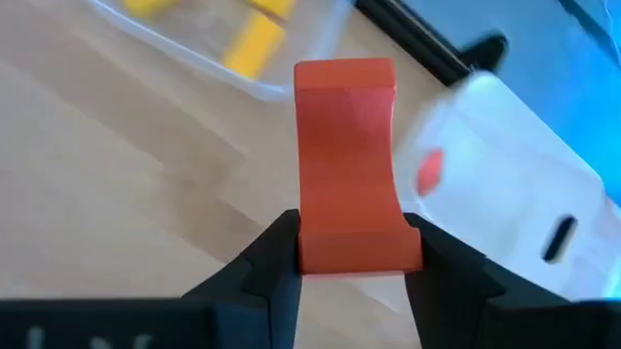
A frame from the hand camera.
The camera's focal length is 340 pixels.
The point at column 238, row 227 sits 325 millimeters from the camera.
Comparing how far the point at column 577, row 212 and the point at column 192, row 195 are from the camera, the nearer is the point at column 192, row 195.
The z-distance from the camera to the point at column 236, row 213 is 325 millimeters.
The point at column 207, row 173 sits 318 millimeters from the camera.
